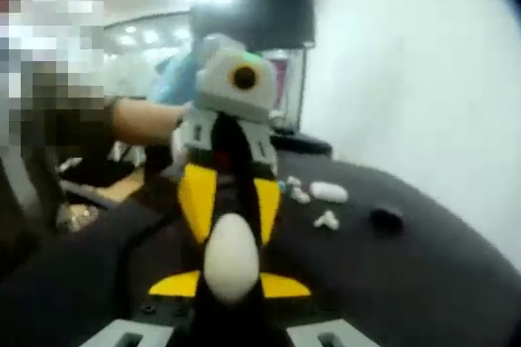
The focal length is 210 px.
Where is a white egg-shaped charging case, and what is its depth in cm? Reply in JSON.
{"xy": [231, 258], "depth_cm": 9.8}
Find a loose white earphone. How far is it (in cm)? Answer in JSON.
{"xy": [326, 221], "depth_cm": 22.2}
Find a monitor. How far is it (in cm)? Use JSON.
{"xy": [255, 10], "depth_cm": 65.0}
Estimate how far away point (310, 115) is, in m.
1.904
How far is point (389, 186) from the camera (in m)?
0.442
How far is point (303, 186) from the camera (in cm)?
35.7
